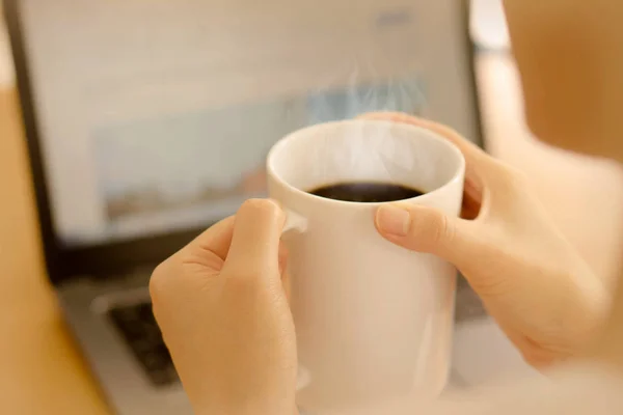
### What depth does the camera see the surface at (97, 265) at? A rough figure will do. Use a full sentence.
The camera is separated from the surface at (97, 265) by 67 centimeters.

### What distance separates the mug rim at (359, 121) from the camera? A rough figure will do. Use a full sentence.
The mug rim at (359, 121) sits 47 centimeters from the camera.

### how far between the mug rim at (359, 121) and the white ceramic mug at (360, 270)
A rough figure will do. Use a full sentence.
In the real scene, the mug rim at (359, 121) and the white ceramic mug at (360, 270) are separated by 8 centimeters, point to point.

